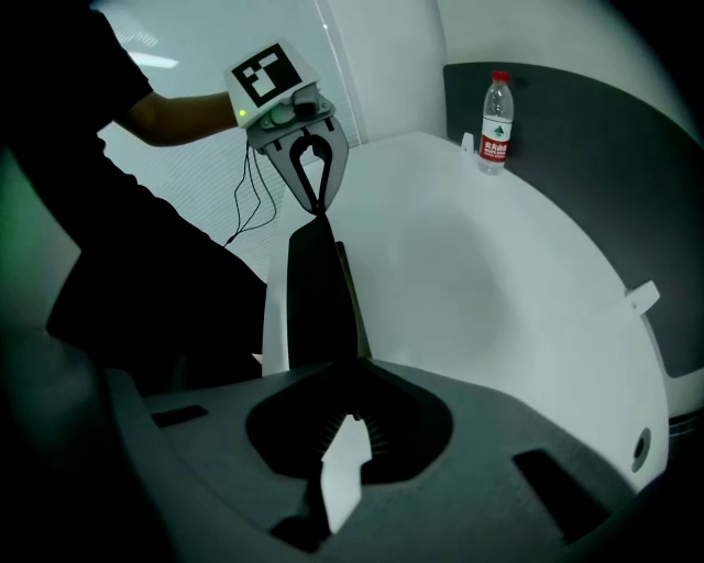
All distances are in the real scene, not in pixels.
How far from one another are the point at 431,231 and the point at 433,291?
0.352 feet

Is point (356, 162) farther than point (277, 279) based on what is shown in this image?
Yes

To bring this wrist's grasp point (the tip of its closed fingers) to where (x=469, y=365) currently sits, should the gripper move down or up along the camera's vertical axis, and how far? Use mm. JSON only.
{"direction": "down", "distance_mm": 37}

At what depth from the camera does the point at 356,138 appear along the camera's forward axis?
60.2 centimetres

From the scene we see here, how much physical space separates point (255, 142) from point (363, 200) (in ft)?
0.781

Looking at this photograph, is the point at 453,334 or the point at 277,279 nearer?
the point at 453,334

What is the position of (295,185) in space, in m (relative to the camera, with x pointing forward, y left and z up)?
(0.175, 0.069, 0.109)

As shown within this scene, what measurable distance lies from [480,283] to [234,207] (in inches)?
41.19

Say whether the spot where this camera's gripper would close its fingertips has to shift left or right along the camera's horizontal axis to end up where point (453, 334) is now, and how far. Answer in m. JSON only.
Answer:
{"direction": "right", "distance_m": 0.116}

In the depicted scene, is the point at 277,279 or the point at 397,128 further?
the point at 397,128

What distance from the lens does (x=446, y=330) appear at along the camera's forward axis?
16.4 cm

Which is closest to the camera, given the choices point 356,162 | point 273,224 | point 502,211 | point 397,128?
point 502,211

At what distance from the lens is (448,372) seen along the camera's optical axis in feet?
0.463

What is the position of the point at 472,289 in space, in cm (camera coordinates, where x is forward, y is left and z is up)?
(17.9, -14.6, -1.5)

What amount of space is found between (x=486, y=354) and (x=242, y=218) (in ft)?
3.579

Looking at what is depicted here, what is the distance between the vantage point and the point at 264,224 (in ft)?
2.831

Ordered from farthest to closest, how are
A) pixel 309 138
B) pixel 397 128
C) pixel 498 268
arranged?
1. pixel 397 128
2. pixel 498 268
3. pixel 309 138

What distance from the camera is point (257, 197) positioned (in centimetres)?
73.1

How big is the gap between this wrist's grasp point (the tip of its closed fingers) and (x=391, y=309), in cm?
10.4

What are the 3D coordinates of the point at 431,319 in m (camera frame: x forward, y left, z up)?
(0.176, -0.089, -0.048)

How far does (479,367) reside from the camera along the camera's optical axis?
0.437 ft

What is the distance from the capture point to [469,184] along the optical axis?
0.932 ft

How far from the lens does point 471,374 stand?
13.2cm

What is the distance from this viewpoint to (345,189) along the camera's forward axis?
388mm

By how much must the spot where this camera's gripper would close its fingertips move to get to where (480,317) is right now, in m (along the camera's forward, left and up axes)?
(0.053, -0.151, 0.008)

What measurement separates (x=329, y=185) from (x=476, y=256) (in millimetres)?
217

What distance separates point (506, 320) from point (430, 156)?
46.8 centimetres
